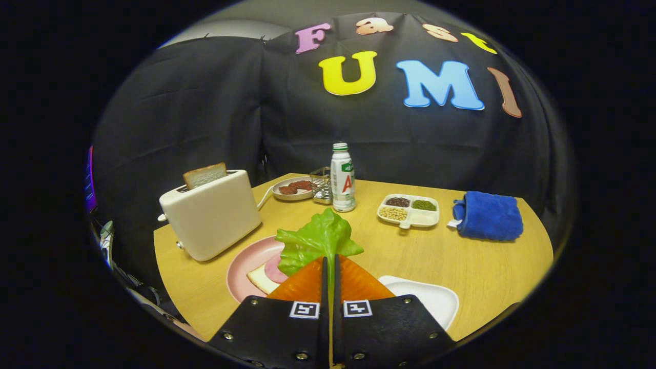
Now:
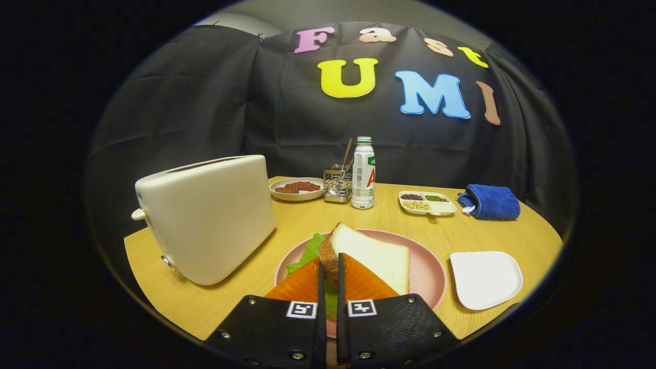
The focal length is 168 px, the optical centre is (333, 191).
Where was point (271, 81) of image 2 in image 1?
[279, 83]
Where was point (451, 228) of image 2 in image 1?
[418, 244]
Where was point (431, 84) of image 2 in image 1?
[437, 73]
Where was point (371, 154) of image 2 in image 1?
[345, 160]
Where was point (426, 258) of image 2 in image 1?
hidden
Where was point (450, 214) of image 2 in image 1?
[428, 226]
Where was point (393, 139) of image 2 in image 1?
[398, 135]
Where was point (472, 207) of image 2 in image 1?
[459, 221]
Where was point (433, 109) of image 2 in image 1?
[441, 101]
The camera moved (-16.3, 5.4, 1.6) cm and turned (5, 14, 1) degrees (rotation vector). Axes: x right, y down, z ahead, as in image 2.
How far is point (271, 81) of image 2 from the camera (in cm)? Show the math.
In image 1: (279, 83)
Lens distortion: too large to triangulate
Depth by eye ≈ 72.2 cm
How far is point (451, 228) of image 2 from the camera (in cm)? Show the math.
In image 1: (418, 244)
Lens distortion: too large to triangulate
Depth by eye ≈ 30.1 cm
